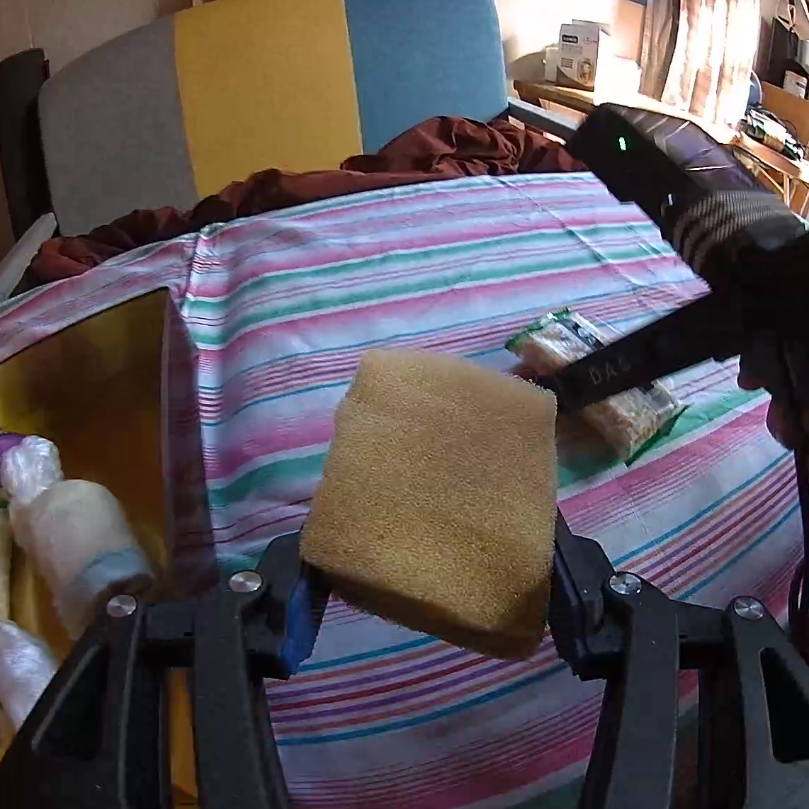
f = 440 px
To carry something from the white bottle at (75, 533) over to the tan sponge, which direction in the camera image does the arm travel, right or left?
right

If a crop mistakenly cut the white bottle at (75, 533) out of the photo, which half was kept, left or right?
right

